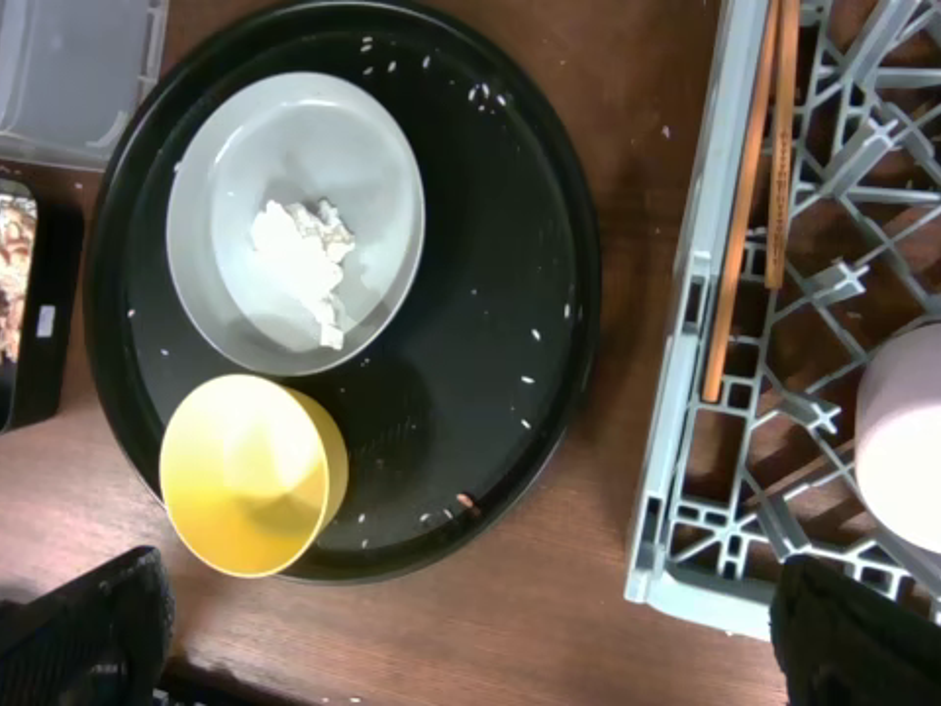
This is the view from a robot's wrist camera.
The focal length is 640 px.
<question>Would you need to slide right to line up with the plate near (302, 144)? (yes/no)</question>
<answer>no</answer>
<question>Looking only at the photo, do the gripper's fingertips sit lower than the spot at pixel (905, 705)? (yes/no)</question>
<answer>No.</answer>
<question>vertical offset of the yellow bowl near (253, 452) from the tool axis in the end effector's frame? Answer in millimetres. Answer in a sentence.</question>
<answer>It's 167 mm down in the gripper's frame.</answer>
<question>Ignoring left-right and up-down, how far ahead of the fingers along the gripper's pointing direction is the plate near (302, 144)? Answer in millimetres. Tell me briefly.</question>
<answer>Something like 359 mm.</answer>
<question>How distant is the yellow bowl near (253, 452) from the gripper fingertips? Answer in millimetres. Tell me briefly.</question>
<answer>About 363 mm from the yellow bowl.</answer>
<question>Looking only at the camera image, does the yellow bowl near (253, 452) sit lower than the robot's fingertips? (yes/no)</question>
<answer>No.</answer>
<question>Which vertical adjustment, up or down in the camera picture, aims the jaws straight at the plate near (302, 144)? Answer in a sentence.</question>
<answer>I'd say up.</answer>
